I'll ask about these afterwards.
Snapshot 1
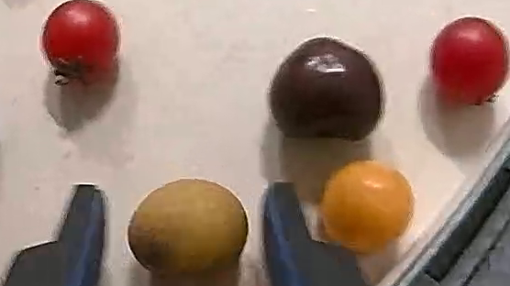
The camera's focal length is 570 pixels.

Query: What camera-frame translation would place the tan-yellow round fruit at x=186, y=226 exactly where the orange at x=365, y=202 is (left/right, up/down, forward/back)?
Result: Right by 4.0 cm, up by 0.2 cm and forward by 0.8 cm
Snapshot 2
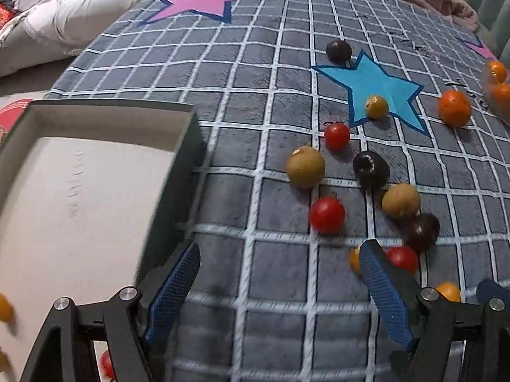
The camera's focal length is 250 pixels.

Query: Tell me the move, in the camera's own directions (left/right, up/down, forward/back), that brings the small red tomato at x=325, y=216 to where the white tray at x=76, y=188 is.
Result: Left by 18.5 cm, up by 1.4 cm and forward by 0.6 cm
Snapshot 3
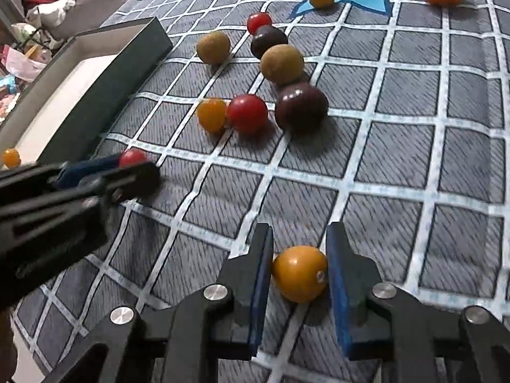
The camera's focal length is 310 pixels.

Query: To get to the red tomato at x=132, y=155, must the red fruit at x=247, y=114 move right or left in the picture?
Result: Left
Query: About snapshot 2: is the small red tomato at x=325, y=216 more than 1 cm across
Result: Yep
